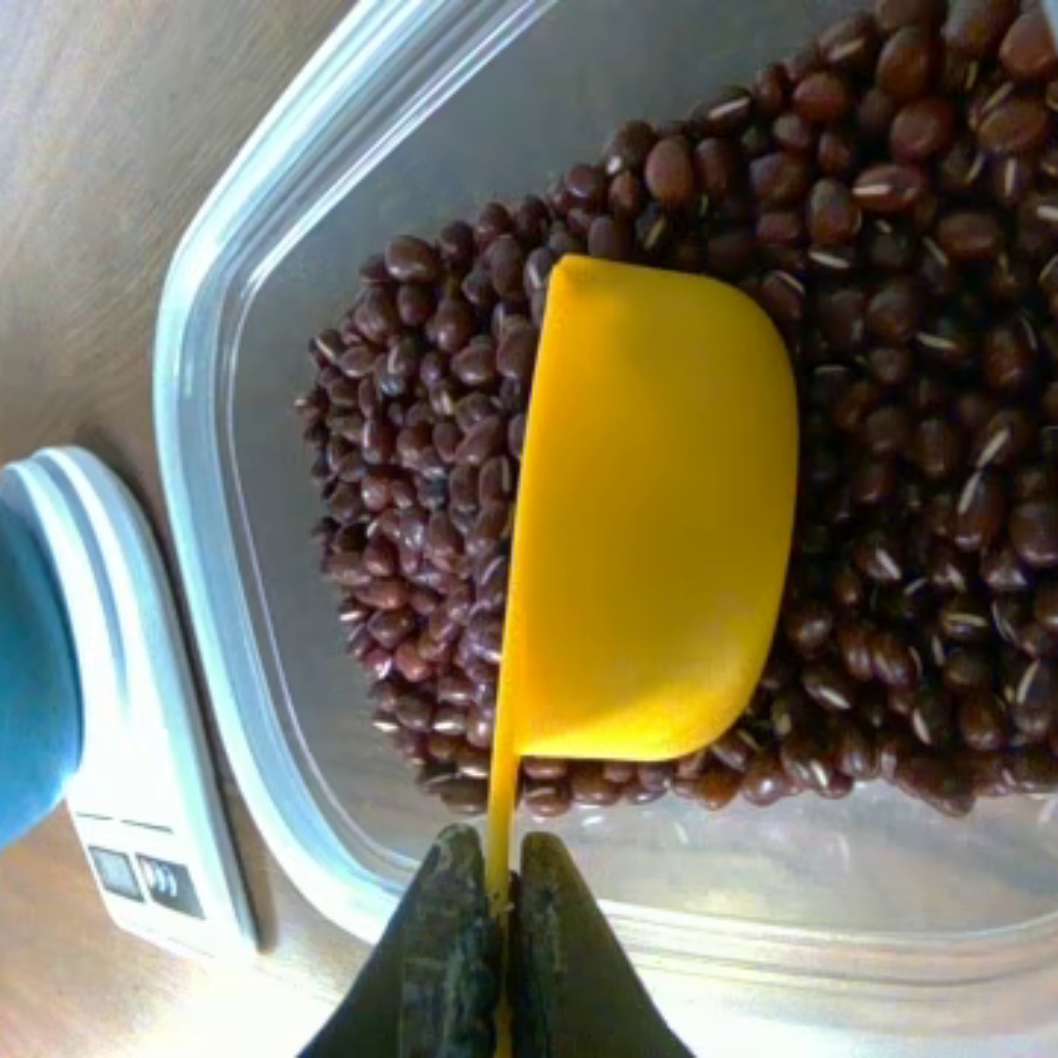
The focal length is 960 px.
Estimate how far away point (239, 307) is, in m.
0.16
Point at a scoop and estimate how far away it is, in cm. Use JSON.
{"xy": [653, 509], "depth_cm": 10.4}
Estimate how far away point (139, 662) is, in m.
0.36
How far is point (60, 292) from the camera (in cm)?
42.8
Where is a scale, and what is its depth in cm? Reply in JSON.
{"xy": [145, 789], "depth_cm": 37.3}
